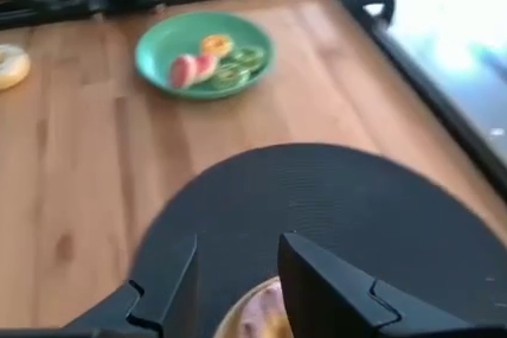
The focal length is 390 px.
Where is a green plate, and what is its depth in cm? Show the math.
Pixel: (173, 38)
Opposite edges: (135, 55), (273, 55)
Span in pixels = 273 - 135 = 138 px
Actual span: about 19.7 cm
Depth = focal length * actual span / span in pixels = 390 * 19.7 / 138 = 55.7 cm
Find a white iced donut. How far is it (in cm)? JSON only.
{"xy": [0, 67], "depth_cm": 54.9}
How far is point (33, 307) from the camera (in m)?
0.367
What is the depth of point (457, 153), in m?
0.465
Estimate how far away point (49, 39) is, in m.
0.635
